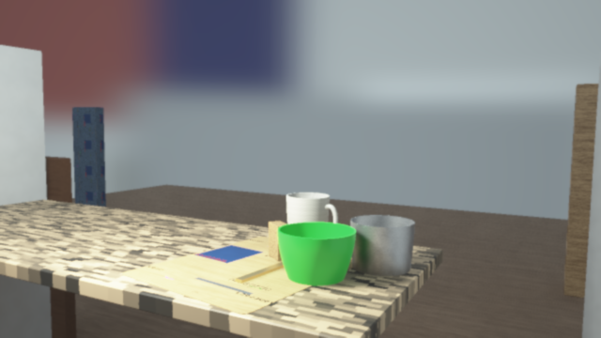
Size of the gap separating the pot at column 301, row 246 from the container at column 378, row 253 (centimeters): 1.1
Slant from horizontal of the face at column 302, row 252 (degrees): 81
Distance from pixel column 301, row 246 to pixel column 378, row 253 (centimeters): 15.4
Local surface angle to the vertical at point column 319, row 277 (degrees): 18
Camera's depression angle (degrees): 5
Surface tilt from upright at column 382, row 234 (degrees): 1
